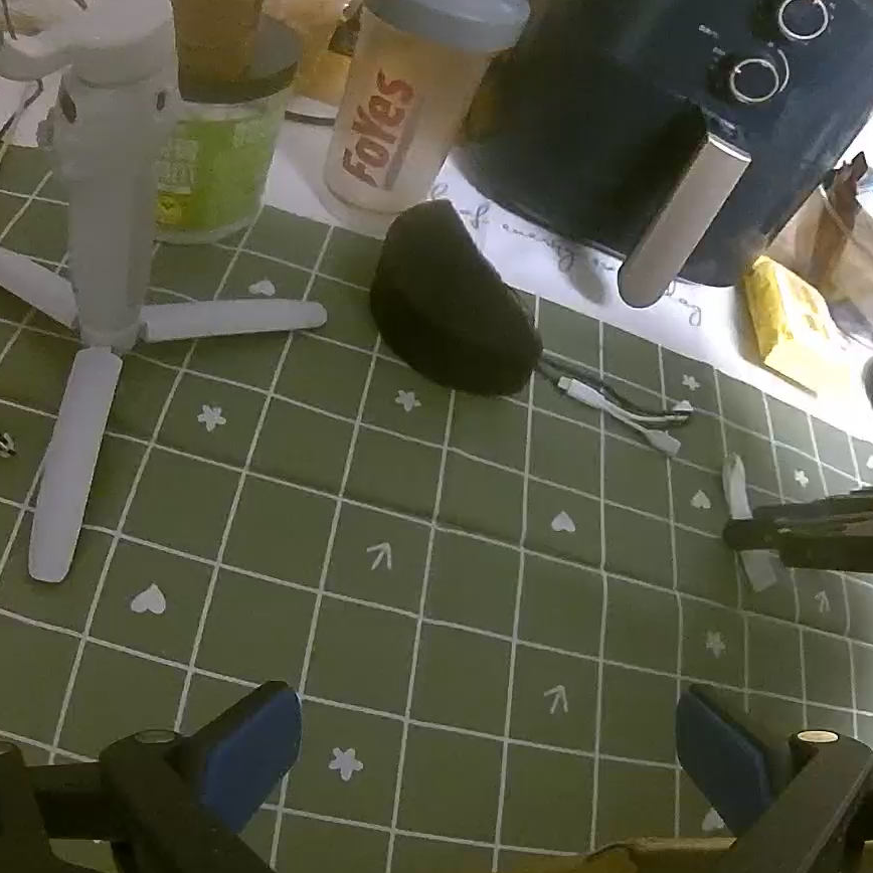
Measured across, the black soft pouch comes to 0.074 metres.
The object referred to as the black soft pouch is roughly 0.116 metres long.
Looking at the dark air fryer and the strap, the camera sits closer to the dark air fryer.
